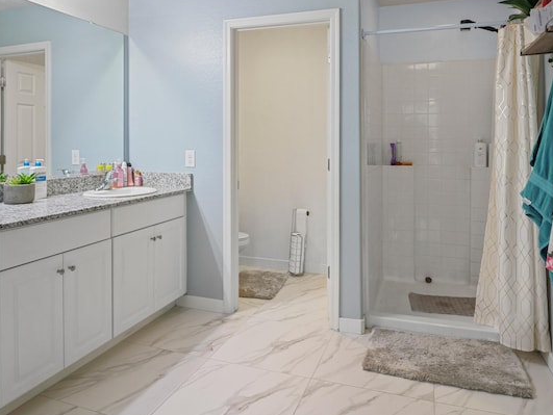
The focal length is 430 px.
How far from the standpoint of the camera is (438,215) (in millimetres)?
3820

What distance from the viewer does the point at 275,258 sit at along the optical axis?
14.4 ft

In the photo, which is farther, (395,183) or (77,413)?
(395,183)

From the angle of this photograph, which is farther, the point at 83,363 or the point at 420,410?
the point at 83,363

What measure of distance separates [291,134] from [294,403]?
2.77 metres

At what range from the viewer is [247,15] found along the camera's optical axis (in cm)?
293

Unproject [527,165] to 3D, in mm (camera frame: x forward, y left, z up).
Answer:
(2426, -1432, 238)

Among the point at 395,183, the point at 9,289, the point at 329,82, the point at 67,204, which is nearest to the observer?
the point at 9,289

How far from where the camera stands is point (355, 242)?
9.08 feet

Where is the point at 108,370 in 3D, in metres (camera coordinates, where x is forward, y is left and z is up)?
(2.32, 0.90, -0.88)

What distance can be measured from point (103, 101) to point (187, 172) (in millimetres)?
799

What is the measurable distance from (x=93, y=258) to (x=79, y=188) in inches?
36.8

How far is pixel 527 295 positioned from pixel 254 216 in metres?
2.66

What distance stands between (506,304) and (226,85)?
2.27m

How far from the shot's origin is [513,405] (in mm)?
1972

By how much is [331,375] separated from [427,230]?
2062mm

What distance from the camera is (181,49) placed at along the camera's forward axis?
312cm

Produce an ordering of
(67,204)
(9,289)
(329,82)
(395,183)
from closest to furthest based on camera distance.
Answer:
(9,289)
(67,204)
(329,82)
(395,183)

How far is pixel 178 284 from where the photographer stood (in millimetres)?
3110

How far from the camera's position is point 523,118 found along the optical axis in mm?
2408

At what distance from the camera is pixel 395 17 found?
3.81 meters

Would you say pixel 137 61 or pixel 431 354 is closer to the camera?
pixel 431 354

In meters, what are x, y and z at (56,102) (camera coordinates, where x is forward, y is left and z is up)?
(2.77, 1.42, 0.68)
